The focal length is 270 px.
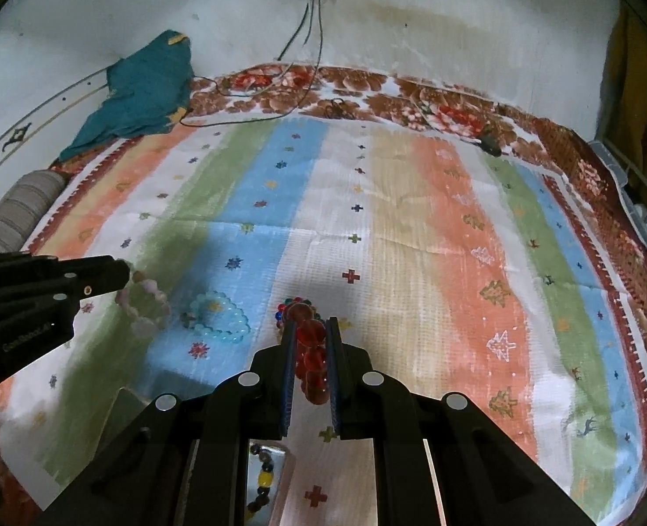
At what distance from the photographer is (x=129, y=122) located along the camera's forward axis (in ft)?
1.90

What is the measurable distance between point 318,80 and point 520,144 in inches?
26.46

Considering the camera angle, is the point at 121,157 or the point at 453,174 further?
the point at 121,157

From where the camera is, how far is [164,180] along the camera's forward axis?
431 millimetres

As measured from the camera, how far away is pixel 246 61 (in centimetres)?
75.4

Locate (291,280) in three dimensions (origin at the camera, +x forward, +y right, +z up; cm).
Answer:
(29.9, -3.6, -2.0)

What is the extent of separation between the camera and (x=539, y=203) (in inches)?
17.74

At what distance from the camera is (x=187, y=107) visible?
0.68 meters

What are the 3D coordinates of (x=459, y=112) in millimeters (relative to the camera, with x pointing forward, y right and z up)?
(642, 411, 450)

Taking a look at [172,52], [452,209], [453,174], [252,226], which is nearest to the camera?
[252,226]

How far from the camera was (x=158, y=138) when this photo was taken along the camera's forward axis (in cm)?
56.1

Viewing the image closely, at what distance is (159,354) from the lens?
231 mm

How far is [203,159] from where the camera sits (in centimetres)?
47.4

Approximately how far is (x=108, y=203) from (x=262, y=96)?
21.43 inches

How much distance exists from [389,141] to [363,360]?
0.56 m

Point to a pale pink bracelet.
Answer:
(144, 306)

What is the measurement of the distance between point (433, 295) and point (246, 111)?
0.67 metres

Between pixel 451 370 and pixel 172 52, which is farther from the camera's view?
pixel 172 52
